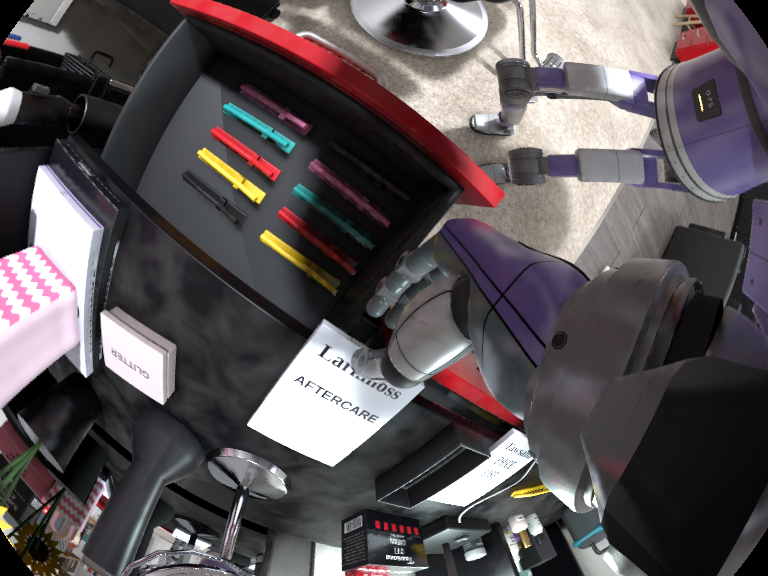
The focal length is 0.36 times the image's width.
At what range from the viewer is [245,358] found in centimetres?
19.2

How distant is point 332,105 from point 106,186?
0.21m

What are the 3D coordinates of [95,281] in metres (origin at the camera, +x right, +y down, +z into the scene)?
(-0.251, -0.006, 0.142)

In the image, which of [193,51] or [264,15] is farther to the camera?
[264,15]

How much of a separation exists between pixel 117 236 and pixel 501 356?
0.27m

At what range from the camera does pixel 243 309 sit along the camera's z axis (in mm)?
179

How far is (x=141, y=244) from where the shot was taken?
0.15 meters

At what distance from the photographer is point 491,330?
2.63 inches

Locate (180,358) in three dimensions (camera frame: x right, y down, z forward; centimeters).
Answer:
(-17.9, 6.2, 18.8)

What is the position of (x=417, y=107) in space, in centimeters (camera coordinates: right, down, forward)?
(11.9, -64.3, 82.1)

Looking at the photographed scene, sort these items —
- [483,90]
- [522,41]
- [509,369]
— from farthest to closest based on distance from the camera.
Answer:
[483,90] → [522,41] → [509,369]

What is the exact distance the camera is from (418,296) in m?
0.10

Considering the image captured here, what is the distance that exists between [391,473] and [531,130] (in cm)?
119.5

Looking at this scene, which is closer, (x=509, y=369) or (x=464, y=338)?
(x=509, y=369)

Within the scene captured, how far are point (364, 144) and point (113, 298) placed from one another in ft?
0.98

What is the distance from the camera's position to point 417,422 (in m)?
0.23

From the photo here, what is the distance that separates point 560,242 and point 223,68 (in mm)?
1276

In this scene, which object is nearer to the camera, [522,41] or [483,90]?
[522,41]

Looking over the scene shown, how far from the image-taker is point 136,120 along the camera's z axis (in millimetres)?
167

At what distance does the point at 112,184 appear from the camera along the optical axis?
13.4 centimetres

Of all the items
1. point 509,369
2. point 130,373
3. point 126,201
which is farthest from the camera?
point 130,373

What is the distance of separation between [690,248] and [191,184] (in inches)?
84.60

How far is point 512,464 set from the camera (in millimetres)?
261
